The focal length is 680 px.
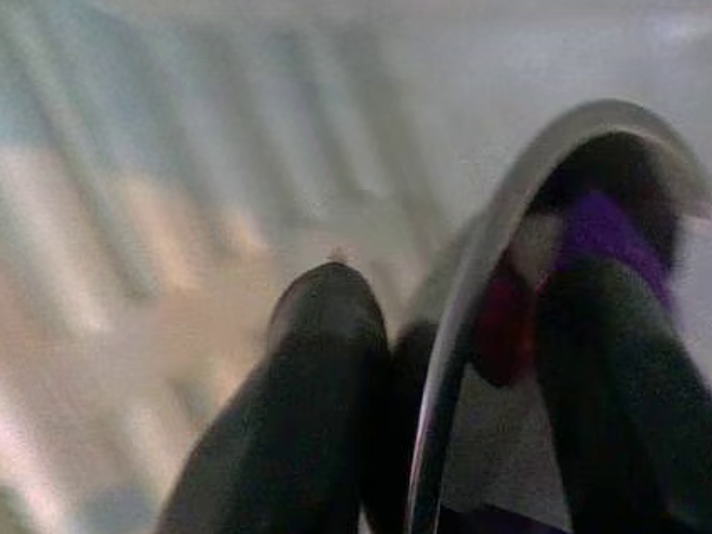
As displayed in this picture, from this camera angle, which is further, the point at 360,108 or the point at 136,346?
the point at 360,108

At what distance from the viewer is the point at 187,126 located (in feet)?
0.828

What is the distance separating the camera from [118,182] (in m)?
0.235

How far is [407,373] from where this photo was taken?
7.9 centimetres

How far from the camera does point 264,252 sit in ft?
0.870

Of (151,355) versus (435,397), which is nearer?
(435,397)

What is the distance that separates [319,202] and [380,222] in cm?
3.2

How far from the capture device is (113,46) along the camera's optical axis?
0.240m

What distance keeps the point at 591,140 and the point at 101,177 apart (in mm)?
171

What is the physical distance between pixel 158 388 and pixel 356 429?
18.1cm

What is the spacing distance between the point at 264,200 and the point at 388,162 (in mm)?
67

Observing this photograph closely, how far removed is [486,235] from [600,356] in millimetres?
24

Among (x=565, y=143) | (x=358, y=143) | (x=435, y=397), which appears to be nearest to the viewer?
(x=435, y=397)

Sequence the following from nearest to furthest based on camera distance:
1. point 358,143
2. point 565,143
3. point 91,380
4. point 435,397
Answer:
point 435,397 < point 565,143 < point 91,380 < point 358,143

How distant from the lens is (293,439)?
62mm

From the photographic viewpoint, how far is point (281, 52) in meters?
0.279

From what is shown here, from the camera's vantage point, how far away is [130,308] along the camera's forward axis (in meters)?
0.232

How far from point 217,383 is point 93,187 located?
79mm

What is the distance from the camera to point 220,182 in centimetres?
25.8

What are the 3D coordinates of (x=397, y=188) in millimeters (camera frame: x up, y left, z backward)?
(35, -19, -308)

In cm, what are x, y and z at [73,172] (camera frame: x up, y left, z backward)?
(3.1, 9.2, -22.7)

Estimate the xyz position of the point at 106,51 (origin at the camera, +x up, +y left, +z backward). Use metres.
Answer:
(0.074, 0.085, -0.239)

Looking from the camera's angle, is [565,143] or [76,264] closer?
[565,143]
